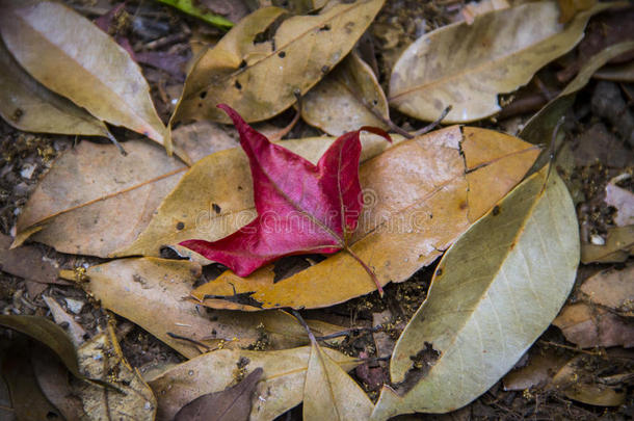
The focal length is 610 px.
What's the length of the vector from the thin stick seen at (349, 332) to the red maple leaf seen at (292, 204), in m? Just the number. 0.040
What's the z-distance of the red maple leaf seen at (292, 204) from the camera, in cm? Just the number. 17.0
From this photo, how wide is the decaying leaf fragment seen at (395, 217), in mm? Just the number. 33
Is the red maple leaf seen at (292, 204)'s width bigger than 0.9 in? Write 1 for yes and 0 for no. 1
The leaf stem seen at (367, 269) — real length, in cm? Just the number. 1.7
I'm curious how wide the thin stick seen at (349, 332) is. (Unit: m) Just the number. 0.002
